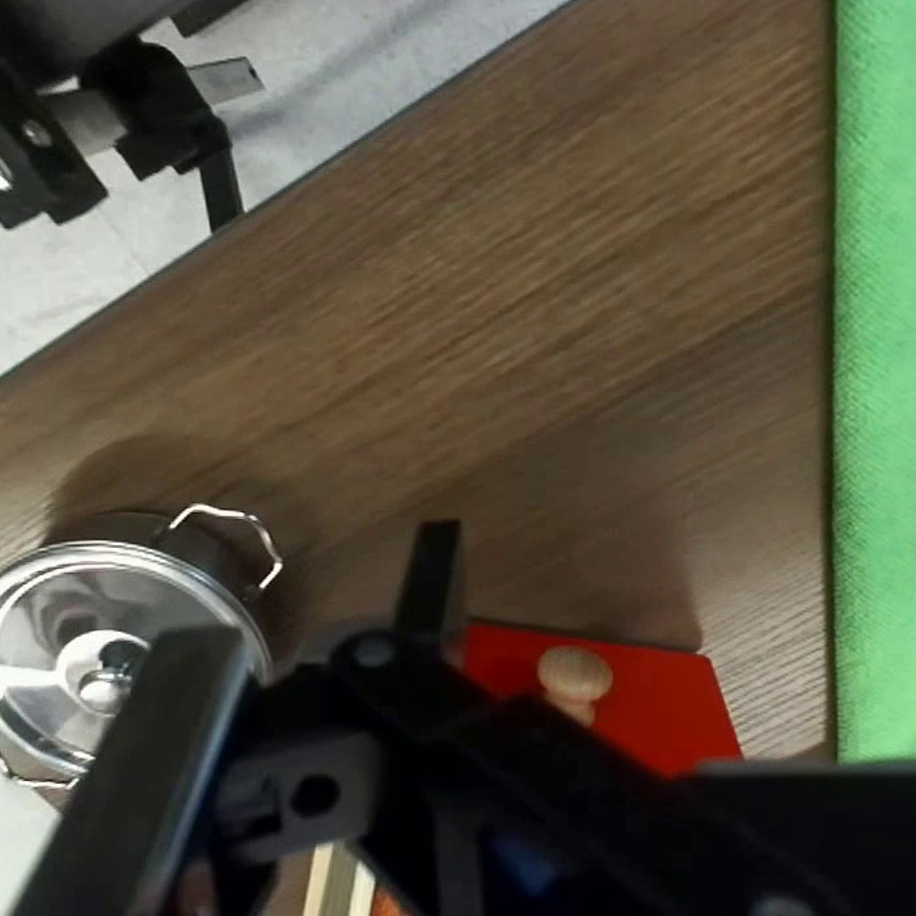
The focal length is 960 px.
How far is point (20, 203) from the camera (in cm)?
25.0
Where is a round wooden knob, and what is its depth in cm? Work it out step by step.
Pixel: (575, 675)
Edges: (540, 658), (602, 695)
Span in the image = √((602 − 540)² + (695 − 658)²) = 72 px
Real span ≈ 2.5 cm
Distance from the camera = focal length × real span / span in the image = 960 × 2.5 / 72 = 33.3 cm
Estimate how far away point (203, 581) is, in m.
0.31
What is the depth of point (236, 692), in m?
0.10
